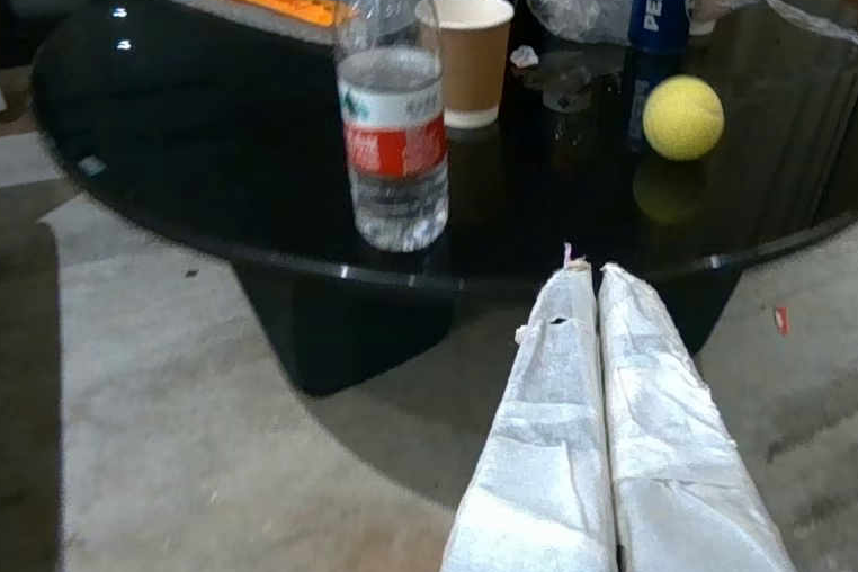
What is the 3D position of the fuzzy yellow-green tennis ball relative to the camera, given as x, y, z in m with axes x right, y down, z forward?
Answer:
(0.126, -0.176, 0.579)
